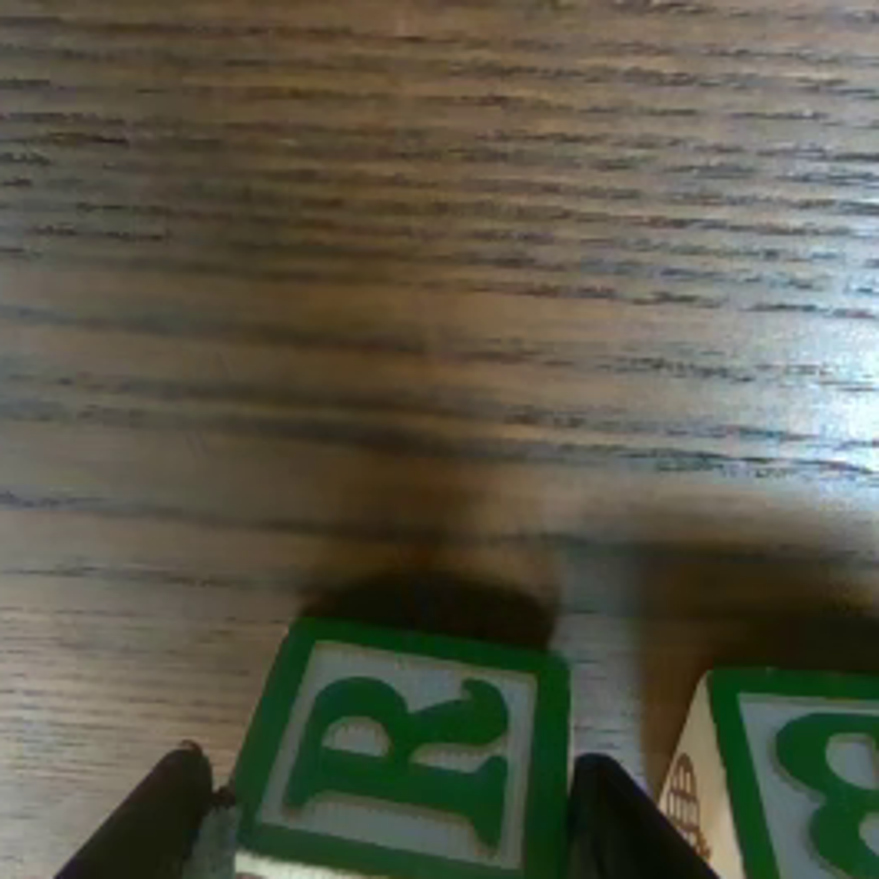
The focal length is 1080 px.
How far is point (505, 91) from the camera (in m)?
0.08
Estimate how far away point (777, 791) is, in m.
0.10
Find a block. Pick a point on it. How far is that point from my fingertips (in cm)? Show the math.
Where the fingertips would meet: at (382, 810), depth ≈ 9.5 cm
Block: at (406, 761), depth ≈ 9.1 cm
Forward = object depth - fingertip depth = 9.1 - 9.5 = -0.4 cm
Right of the fingertips ≈ 0.2 cm
Down from the fingertips ≈ -0.6 cm
Total distance = √(forward² + right² + down²) = √((-0.4)² + 0.2² + (-0.6)²) = 0.7 cm
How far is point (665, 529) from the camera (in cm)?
10.2
